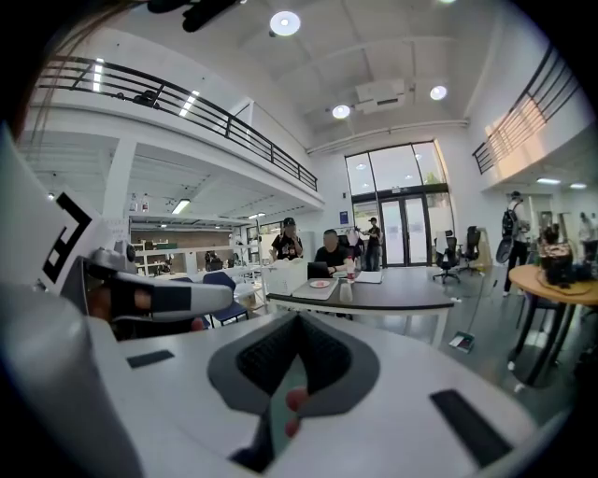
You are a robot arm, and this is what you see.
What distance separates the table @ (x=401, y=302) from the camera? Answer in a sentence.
The distance from the camera to the table @ (x=401, y=302) is 2.2 feet.
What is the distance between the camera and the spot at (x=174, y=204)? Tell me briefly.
The depth at the spot at (x=174, y=204) is 9.6 feet.
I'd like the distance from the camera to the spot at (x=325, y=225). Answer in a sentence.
The range from the camera to the spot at (x=325, y=225) is 16.8 feet.
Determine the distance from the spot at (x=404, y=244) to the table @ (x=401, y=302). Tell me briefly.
The spot at (x=404, y=244) and the table @ (x=401, y=302) are 14.7 feet apart.
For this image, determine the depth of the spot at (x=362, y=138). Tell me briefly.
The depth at the spot at (x=362, y=138) is 13.5 feet.
